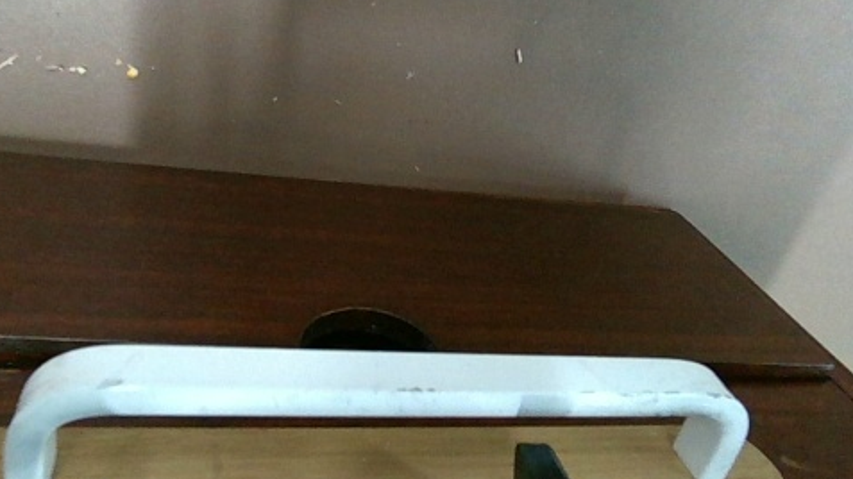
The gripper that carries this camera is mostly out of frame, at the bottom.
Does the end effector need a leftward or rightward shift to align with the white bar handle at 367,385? right
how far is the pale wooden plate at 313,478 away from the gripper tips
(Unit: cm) 1.5
